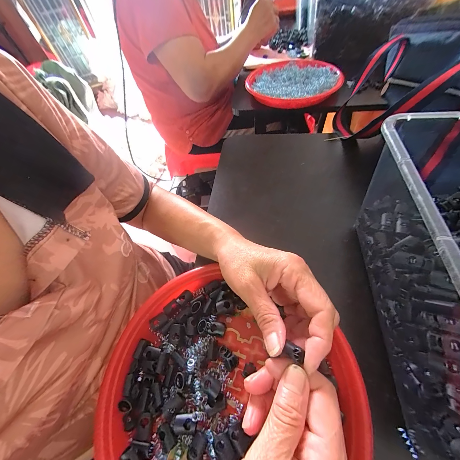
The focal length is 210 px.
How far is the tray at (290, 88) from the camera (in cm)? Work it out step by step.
Edges: (245, 88), (344, 77)
True size ≈ 26.4 cm
Size in the image = √((344 − 245)² + (88 − 77)²) = 100 px
Depth = focal length × true size ÷ size in the image = 210 × 26.4 ÷ 100 = 55.4 cm
